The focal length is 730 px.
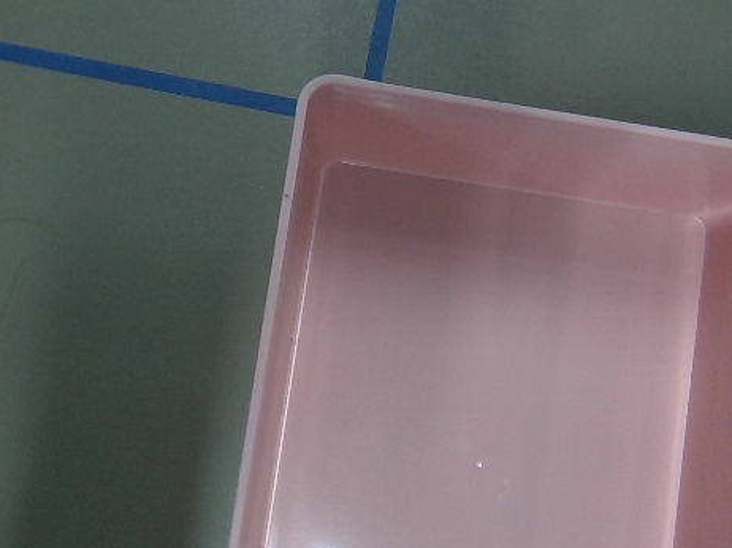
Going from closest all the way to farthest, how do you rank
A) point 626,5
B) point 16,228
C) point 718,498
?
point 718,498
point 16,228
point 626,5

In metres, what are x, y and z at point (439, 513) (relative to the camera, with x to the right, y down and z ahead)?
(0.040, 0.129, 0.392)

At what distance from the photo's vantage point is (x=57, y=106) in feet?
1.326

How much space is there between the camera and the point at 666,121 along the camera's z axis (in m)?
0.424

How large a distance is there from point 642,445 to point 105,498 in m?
0.292

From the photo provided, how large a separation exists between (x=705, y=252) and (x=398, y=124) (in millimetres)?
198

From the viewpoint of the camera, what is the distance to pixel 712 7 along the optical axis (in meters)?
0.433

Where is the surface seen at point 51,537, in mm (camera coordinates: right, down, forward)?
(-165, 139, 382)

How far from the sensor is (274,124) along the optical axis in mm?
410

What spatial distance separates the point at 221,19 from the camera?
16.31 inches

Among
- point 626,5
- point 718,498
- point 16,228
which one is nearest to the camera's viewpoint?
point 718,498

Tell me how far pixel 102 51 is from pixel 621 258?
312 millimetres

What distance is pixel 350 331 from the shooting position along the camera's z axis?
1.307 feet

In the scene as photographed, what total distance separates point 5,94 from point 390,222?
22.2cm

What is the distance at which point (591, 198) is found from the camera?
412mm

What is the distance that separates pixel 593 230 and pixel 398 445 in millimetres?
162

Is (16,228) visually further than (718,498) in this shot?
Yes

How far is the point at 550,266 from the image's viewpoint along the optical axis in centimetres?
40.9

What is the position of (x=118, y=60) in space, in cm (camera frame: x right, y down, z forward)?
(-13.7, -11.8, 40.9)

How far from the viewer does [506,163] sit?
0.379 metres

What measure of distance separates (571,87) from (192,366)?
0.265 metres

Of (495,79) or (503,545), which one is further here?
(495,79)
